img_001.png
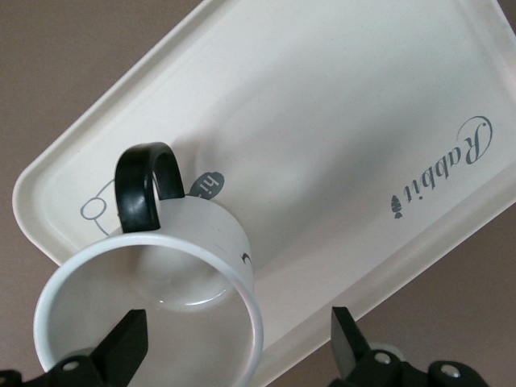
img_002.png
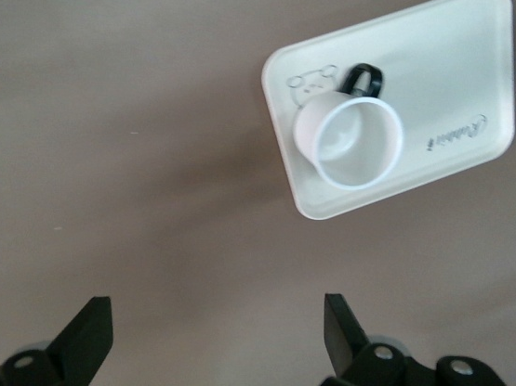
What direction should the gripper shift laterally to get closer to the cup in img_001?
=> left
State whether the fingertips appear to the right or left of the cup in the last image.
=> left
